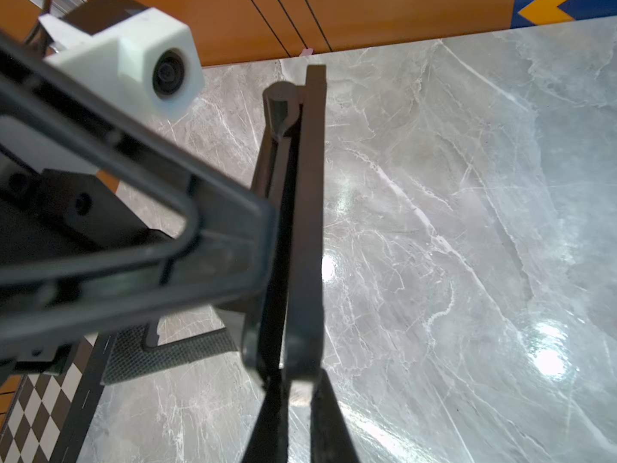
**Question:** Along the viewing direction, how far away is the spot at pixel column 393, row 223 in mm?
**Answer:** 282mm

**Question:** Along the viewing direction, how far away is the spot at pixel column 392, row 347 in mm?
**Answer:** 258mm

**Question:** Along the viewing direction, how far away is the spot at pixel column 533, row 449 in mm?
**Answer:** 205mm

